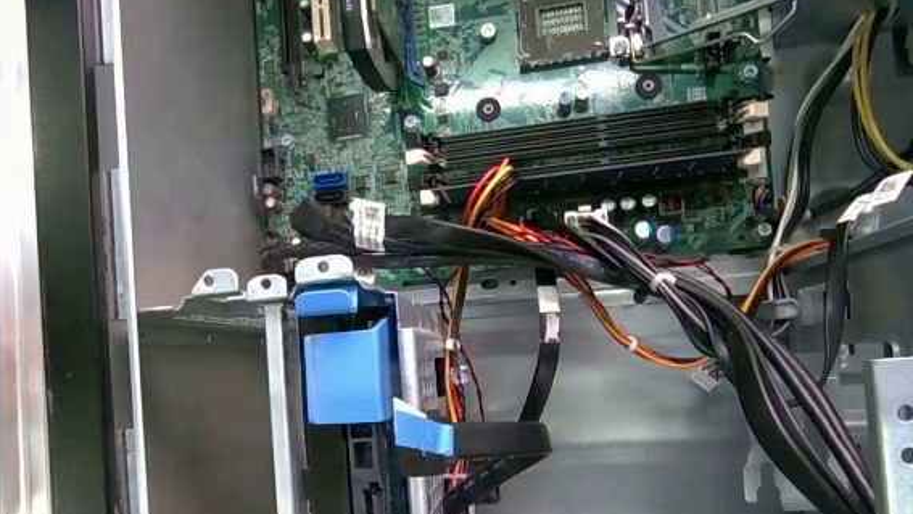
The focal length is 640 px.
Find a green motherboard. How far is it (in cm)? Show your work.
Location: (564, 66)
Edges: (261, 107), (764, 107)
Span in the image = 764 − 261 = 503 px
True span ≈ 23.6 cm
Depth = focal length × true span / span in the image = 640 × 23.6 / 503 = 30.0 cm
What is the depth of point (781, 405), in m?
0.193
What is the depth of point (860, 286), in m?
0.213
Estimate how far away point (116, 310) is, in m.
0.185
